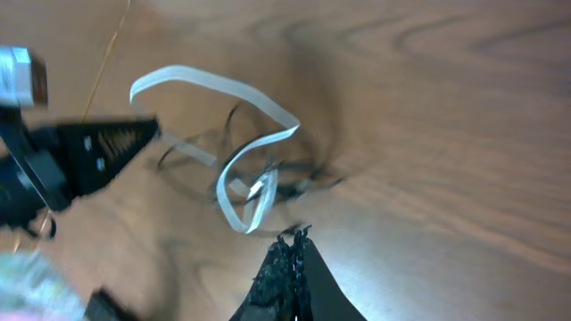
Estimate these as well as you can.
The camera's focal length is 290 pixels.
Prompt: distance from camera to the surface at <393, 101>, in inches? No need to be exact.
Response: 16

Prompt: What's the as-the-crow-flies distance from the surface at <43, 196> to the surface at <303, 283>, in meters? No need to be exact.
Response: 0.24

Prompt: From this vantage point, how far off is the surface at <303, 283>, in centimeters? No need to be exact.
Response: 7

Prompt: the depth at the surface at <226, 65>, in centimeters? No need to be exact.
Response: 60

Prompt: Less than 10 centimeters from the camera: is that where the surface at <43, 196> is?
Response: nope

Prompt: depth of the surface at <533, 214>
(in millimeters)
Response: 317

